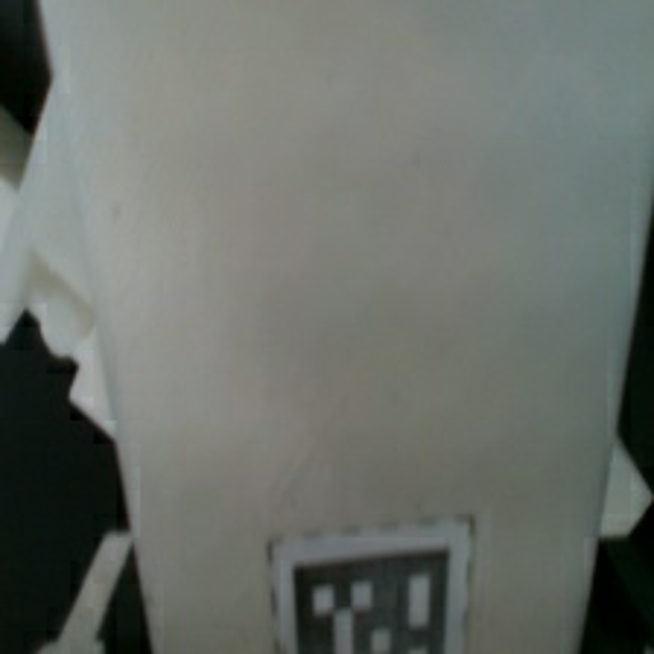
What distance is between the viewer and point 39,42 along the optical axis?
18.7cm

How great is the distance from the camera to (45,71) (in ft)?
0.623

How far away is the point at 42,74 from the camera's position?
190 millimetres
